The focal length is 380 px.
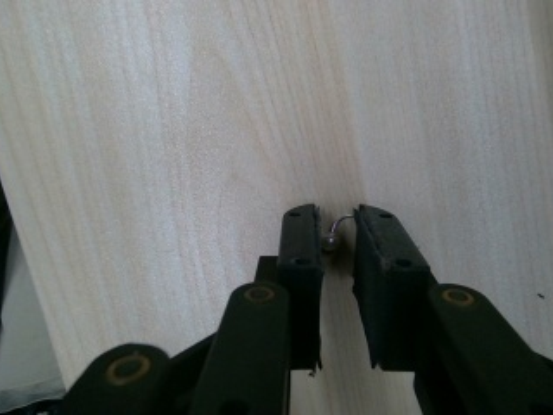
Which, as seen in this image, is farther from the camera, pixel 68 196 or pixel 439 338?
pixel 68 196

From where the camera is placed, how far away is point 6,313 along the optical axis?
210mm

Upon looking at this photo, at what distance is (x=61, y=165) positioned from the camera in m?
0.115

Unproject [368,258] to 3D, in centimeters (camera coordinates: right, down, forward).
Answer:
(1.9, 1.1, 7.7)

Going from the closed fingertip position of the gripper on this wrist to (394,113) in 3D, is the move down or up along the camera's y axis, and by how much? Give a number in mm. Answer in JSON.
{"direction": "up", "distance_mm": 33}

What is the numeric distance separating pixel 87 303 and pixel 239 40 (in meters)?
0.092

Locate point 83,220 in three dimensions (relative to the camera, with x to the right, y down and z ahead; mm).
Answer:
(-58, 4, 116)

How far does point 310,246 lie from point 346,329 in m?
0.050

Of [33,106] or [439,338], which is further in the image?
[33,106]

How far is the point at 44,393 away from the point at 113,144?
175 mm

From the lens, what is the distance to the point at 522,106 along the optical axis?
0.100m

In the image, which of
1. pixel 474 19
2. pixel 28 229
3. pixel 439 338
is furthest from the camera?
pixel 28 229

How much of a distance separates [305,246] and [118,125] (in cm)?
7.0

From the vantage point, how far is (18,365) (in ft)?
0.687

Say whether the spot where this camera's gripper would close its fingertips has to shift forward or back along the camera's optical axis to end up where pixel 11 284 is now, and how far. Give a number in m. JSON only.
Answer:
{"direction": "forward", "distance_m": 0.092}

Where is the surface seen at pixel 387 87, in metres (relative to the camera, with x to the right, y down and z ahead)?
(0.031, -0.033, 0.103)

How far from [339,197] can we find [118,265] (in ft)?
0.230

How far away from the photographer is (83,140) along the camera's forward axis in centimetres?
11.3

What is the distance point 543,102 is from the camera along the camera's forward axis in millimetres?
99

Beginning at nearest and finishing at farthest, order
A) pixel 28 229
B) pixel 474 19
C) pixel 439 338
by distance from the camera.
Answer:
1. pixel 439 338
2. pixel 474 19
3. pixel 28 229

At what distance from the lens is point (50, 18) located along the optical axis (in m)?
0.109

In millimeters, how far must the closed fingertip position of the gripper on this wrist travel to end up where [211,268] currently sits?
37

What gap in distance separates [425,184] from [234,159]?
0.182 ft

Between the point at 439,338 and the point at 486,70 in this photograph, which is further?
the point at 486,70

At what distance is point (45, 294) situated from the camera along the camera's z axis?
0.121 meters

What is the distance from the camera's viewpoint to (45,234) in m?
0.118

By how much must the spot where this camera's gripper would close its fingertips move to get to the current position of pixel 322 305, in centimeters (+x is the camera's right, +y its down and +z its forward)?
(-0.2, 2.3, 0.1)
